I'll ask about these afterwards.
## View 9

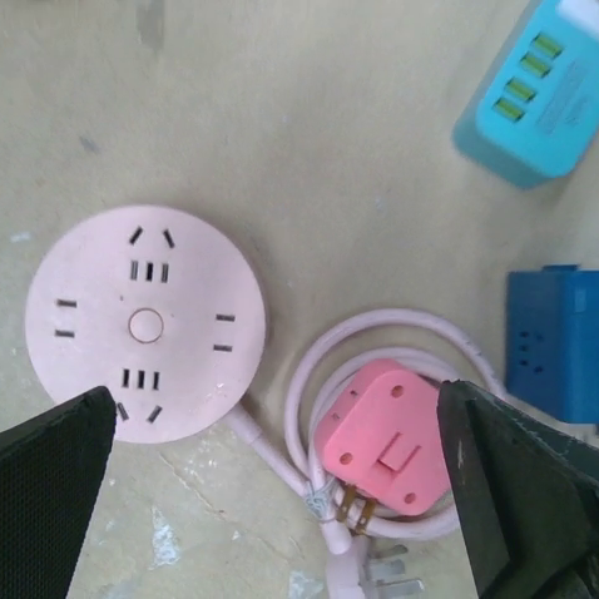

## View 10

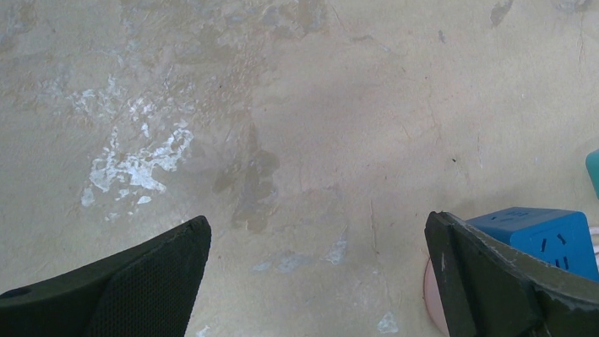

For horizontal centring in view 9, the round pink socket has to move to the right.
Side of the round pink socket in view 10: right.
